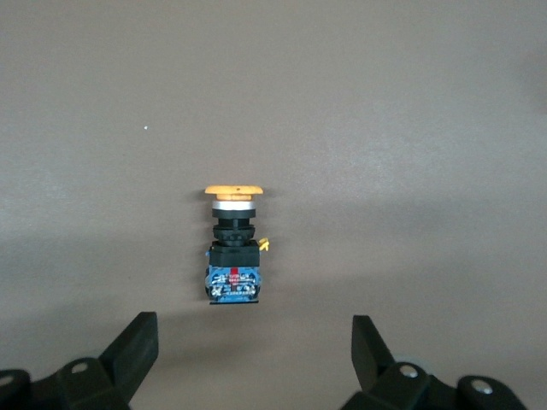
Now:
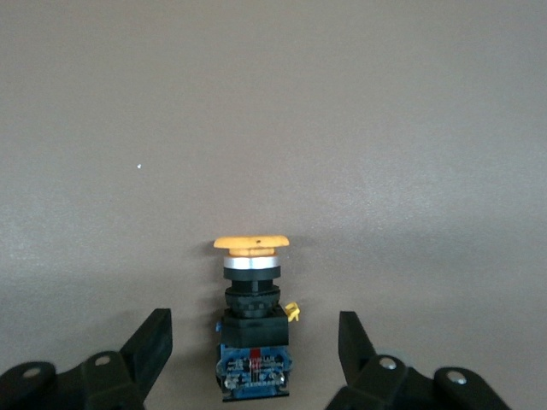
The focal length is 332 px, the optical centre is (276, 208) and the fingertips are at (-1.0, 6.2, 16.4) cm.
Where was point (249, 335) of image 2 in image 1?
[230, 258]
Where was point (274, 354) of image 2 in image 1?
[248, 272]
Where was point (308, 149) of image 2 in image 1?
[283, 118]
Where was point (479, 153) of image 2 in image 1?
[425, 126]
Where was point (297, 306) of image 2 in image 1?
[268, 240]
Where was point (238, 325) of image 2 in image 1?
[221, 250]
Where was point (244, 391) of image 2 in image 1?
[226, 298]
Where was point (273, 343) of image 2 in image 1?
[248, 265]
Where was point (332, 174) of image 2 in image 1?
[301, 139]
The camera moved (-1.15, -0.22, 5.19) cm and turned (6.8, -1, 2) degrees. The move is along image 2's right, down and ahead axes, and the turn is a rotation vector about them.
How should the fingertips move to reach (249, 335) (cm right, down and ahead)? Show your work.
In image 1: (230, 258)
Lens distortion: small
Without the rotation = (230, 258) rotated by (-6.8, 1, -2) degrees = (237, 301)
Shift in y = 301 − 335 = -34 px
Pixels from centre = 301 − 208 = 93 px
Depth = (focal length × move down − pixels from centre × move ahead) / shift = (332 × (-0.22) − 93 × 5.19) / (-34) = (-73.04 − 482.67) / (-34) = -555.71 / (-34) = 16.3 cm
Right of the camera = (x − centre x) × depth / focal length = (249 − 276) × 16.3 / 332 = -1.3 cm
Down from the camera = (y − centre y) × depth / focal length = (335 − 208) × 16.3 / 332 = 6.2 cm
Offset = (right, down, depth) − fingertips = (-1.3, 6.2, 16.3) − (-1.0, 6.2, 16.4) = (-0.3, 0.0, -0.1) cm
Between the fingers? yes
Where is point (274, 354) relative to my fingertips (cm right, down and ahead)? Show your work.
In image 1: (248, 272)
Lens distortion: small
Without the rotation = (248, 272) rotated by (-6.8, 1, -2) degrees = (256, 315)
Shift in y = 315 − 354 = -39 px
Pixels from centre = 315 − 208 = 107 px
Depth = (focal length × move down − pixels from centre × move ahead) / shift = (332 × (-0.22) − 107 × 5.19) / (-39) = (-73.04 − 555.33) / (-39) = -628.37 / (-39) = 16.1 cm
Right of the camera = (x − centre x) × depth / focal length = (274 − 276) × 16.1 / 332 = -0.1 cm
Down from the camera = (y − centre y) × depth / focal length = (354 − 208) × 16.1 / 332 = 7.1 cm
Offset = (right, down, depth) − fingertips = (-0.1, 7.1, 16.1) − (-1.0, 6.2, 16.4) = (0.9, 0.9, -0.3) cm
Between the fingers? yes
